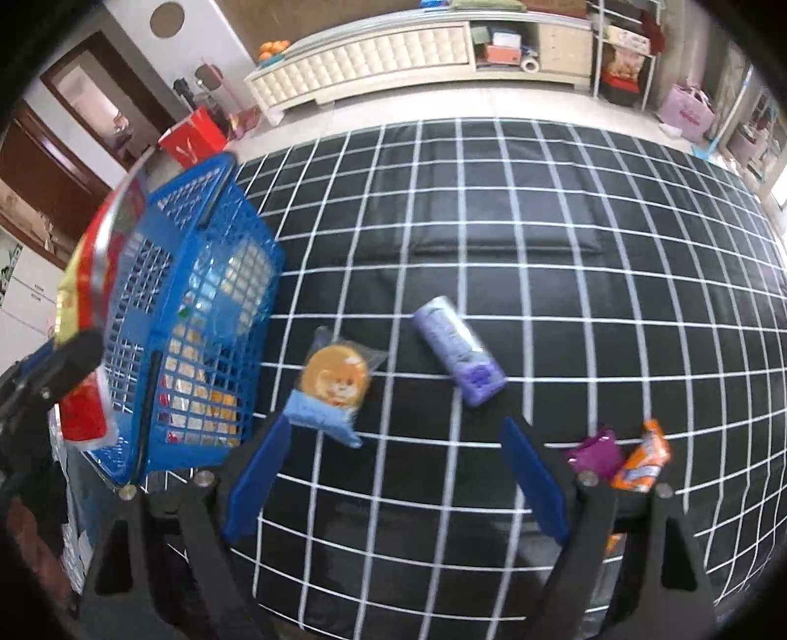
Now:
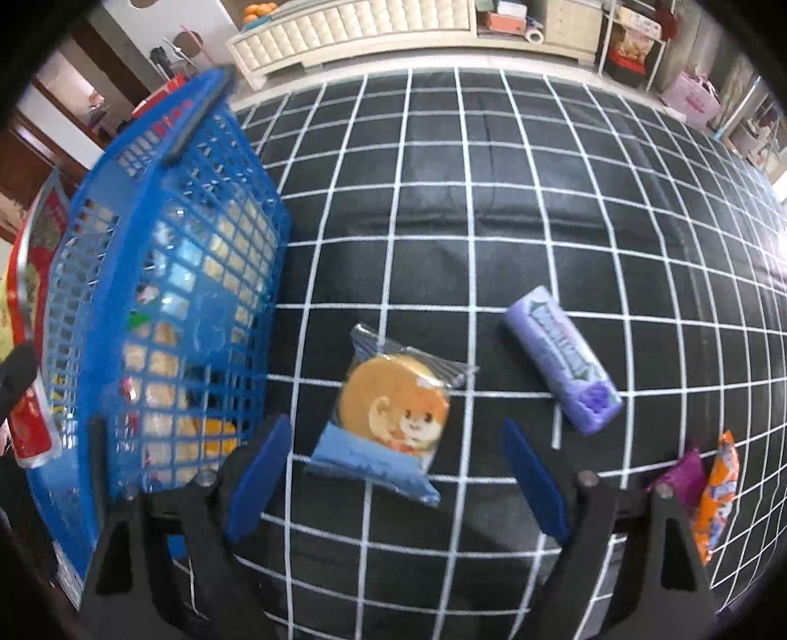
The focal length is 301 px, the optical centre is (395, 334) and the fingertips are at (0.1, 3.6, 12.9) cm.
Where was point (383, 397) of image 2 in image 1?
[325, 370]
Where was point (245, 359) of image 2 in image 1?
[244, 346]
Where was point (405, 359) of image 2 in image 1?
[343, 347]
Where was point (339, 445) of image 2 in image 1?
[298, 403]
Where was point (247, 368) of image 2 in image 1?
[247, 354]
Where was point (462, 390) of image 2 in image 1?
[384, 371]
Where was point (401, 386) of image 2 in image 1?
[336, 362]
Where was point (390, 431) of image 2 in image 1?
[327, 391]
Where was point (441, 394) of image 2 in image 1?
[359, 366]
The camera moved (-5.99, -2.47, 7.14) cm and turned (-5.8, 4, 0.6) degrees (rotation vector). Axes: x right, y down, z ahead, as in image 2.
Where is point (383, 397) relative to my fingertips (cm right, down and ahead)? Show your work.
Same point in image 1: (325, 370)
Lens distortion: small
Corrected for the turn = (325, 370) rotated by (5.8, -4, -0.6) degrees = (303, 341)
Parallax in x = 303 - 383 = -80 px
Pixels from centre = 303 - 395 = -92 px
Depth = (focal length * move right - pixels from centre * move ahead) / parallax = (301 * (-5.99) - (-92) * 7.14) / (-80) = (-1802.99 - (-656.88)) / (-80) = -1146.11 / (-80) = 14.3 cm
Right of the camera = (x - centre x) * depth / focal length = (383 - 395) * 14.3 / 301 = -0.6 cm
Down from the camera = (y - centre y) * depth / focal length = (397 - 334) * 14.3 / 301 = 3.0 cm
Offset = (right, down, depth) - fingertips = (-0.6, 3.0, 14.3) - (0.1, 3.6, 12.9) = (-0.7, -0.6, 1.4) cm
Between the fingers? maybe
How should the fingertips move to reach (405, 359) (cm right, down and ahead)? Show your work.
Same point in image 1: (343, 347)
Lens distortion: small
Corrected for the turn = (343, 347) rotated by (5.8, -4, -0.6) degrees = (321, 317)
Parallax in x = 321 - 405 = -84 px
Pixels from centre = 321 - 395 = -74 px
Depth = (focal length * move right - pixels from centre * move ahead) / parallax = (301 * (-5.99) - (-74) * 7.14) / (-84) = (-1802.99 - (-528.36)) / (-84) = -1274.63 / (-84) = 15.2 cm
Right of the camera = (x - centre x) * depth / focal length = (405 - 395) * 15.2 / 301 = 0.5 cm
Down from the camera = (y - centre y) * depth / focal length = (359 - 334) * 15.2 / 301 = 1.3 cm
Offset = (right, down, depth) - fingertips = (0.5, 1.3, 15.2) - (0.1, 3.6, 12.9) = (0.4, -2.3, 2.3) cm
Between the fingers? no
